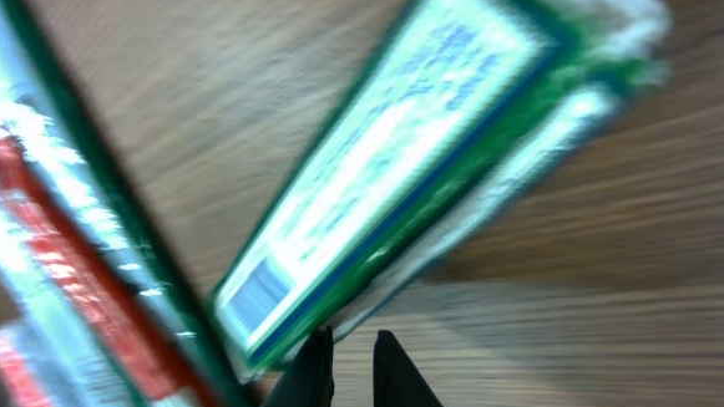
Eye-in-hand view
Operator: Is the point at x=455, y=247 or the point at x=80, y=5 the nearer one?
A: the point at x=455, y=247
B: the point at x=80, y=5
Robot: A
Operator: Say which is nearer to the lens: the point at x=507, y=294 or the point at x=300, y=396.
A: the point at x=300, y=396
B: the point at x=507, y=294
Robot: A
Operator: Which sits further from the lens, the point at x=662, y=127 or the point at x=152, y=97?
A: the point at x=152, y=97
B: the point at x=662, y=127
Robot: A
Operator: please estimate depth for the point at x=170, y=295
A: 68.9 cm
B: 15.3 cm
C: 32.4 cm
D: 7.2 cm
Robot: B
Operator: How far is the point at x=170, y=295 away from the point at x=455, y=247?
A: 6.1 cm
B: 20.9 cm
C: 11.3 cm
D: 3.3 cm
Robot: C
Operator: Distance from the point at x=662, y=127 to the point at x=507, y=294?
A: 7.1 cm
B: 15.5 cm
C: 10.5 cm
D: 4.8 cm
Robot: D
